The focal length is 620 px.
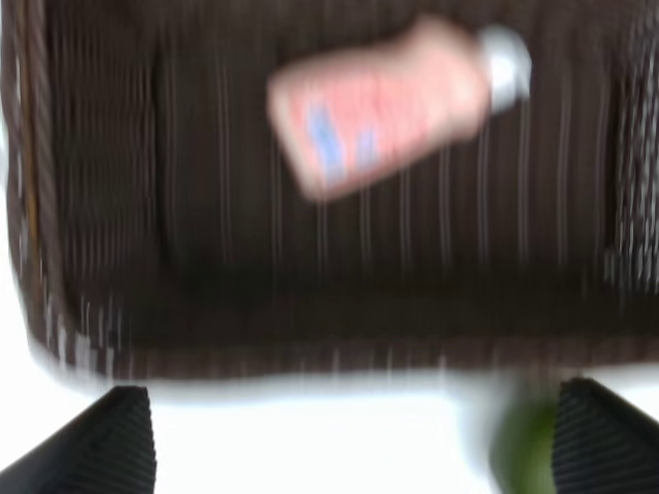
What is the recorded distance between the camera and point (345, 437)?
13.58 inches

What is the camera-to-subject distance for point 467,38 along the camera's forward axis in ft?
1.059

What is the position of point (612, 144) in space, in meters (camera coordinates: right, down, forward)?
(0.156, -0.055, 0.349)

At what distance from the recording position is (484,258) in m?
0.348

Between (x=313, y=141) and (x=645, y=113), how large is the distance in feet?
0.596

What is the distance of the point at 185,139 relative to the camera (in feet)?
1.042

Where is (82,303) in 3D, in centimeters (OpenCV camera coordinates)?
(-9.2, 2.2, 23.7)

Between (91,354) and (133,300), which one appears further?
(133,300)

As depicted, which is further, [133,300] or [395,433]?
[395,433]

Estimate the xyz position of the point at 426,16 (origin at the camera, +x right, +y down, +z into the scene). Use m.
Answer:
(0.050, -0.116, 0.322)

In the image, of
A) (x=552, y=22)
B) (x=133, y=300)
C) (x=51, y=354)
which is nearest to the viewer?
(x=51, y=354)

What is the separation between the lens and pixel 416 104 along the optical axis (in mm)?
305

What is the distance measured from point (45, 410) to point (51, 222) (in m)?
0.137

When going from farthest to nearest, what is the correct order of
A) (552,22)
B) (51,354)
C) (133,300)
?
(552,22)
(133,300)
(51,354)

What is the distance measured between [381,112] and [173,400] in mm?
182

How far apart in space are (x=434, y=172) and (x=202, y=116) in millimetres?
125

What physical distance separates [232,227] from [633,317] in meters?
0.203

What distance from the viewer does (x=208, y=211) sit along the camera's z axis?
32.5cm

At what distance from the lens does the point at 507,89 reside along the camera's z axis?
0.328 meters

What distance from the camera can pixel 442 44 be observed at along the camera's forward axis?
1.026ft

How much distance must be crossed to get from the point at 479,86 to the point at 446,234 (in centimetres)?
7.9

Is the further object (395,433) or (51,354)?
(395,433)

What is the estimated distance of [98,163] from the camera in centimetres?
26.7
